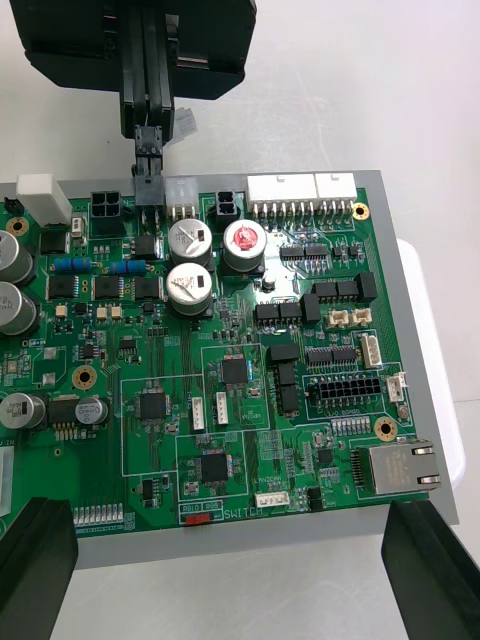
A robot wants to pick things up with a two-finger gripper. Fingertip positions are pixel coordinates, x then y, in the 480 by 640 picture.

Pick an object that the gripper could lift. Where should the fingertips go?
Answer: [[220, 179], [257, 291]]

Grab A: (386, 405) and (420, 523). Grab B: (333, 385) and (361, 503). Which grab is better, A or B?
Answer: A

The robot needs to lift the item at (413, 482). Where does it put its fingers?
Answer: [[381, 412], [402, 519]]

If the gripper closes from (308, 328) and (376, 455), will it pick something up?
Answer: No

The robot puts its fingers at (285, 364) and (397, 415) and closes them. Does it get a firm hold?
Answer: No

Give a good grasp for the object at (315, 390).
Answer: [[272, 390], [408, 389]]

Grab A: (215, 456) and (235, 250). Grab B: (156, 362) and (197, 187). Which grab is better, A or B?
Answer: B

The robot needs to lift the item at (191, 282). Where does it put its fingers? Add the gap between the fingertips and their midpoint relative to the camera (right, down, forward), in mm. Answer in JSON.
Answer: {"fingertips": [[183, 213], [198, 335]], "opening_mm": 55, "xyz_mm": [-18, -21, 164]}

